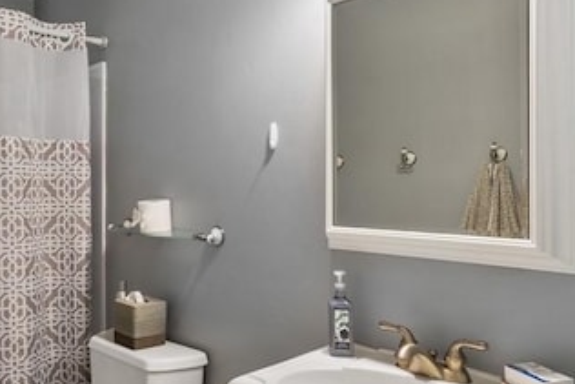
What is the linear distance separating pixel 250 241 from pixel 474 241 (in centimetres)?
69

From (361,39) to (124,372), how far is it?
1328 mm

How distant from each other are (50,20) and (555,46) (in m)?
2.31

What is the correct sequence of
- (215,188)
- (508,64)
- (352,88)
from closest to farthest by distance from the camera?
(508,64)
(352,88)
(215,188)

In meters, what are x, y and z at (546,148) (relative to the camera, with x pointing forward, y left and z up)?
(1.17, -0.50, 0.09)

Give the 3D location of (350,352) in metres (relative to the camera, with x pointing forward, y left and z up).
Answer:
(1.38, -0.15, -0.41)

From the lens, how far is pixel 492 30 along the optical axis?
126 cm

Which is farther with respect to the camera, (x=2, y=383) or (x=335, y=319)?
(x=2, y=383)

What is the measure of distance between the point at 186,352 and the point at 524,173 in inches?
47.0

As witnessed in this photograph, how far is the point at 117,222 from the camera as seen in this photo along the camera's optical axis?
7.26 ft

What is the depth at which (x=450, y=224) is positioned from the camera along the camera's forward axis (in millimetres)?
1295

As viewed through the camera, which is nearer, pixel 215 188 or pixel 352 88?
pixel 352 88

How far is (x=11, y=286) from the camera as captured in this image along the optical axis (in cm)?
189

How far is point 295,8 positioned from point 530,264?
0.92 meters

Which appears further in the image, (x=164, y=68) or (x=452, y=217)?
(x=164, y=68)

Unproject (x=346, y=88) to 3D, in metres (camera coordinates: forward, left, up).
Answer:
(1.47, -0.14, 0.28)

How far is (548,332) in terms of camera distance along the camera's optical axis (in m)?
1.19

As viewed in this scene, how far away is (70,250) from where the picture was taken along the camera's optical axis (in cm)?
211

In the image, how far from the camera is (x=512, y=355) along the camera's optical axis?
1226 mm

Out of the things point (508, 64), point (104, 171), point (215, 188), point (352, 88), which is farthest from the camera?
point (104, 171)

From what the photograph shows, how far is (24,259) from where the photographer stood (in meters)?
1.94

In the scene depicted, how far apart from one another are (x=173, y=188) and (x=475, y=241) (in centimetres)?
110

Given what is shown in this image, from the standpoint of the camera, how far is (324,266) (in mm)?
1519
